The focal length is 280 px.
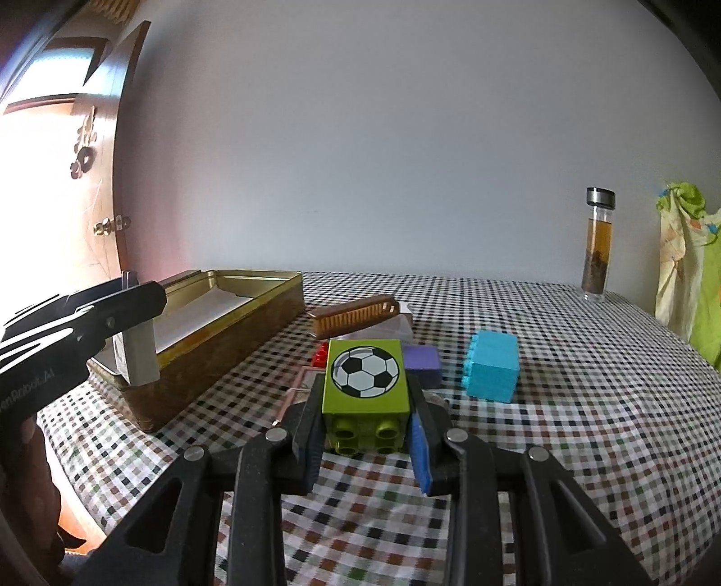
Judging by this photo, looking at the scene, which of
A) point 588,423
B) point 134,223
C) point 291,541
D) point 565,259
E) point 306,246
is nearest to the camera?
point 291,541

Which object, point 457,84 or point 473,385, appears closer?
point 473,385

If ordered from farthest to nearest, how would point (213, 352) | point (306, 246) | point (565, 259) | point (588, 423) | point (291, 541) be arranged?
point (306, 246) → point (565, 259) → point (213, 352) → point (588, 423) → point (291, 541)

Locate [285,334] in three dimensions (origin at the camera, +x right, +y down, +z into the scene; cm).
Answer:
(-8.9, 2.8, 31.1)

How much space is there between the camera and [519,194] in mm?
452

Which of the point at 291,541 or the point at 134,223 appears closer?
the point at 291,541

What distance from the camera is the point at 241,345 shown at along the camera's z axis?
0.25 metres

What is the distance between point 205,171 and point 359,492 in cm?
81.6

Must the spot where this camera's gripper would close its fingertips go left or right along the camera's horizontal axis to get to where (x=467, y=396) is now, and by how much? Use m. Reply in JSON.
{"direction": "right", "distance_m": 0.080}

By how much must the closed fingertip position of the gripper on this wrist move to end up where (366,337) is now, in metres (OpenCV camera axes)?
(0.002, -0.012, 0.120)

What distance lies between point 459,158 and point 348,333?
0.43 meters

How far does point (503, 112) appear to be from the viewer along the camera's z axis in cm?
39.7

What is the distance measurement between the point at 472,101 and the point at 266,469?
2.057 feet

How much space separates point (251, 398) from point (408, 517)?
149 millimetres

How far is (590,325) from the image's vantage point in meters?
0.30

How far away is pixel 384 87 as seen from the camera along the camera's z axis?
17.31 inches

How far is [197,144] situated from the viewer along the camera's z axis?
591 millimetres

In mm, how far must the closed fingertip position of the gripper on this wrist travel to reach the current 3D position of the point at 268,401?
107

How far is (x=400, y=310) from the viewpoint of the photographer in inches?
11.81

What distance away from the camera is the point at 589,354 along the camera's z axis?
230 mm

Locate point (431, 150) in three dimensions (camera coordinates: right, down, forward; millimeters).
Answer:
(135, -316, 470)

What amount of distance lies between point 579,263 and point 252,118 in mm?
840

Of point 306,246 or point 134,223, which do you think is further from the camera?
point 134,223

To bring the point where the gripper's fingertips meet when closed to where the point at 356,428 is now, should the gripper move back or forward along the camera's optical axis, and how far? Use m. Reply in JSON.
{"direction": "back", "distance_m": 0.035}

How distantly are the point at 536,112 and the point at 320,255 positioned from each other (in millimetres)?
583

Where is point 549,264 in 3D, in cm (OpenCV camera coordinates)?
(39.1, -9.5, 47.9)

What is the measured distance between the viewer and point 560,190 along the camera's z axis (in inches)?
16.57
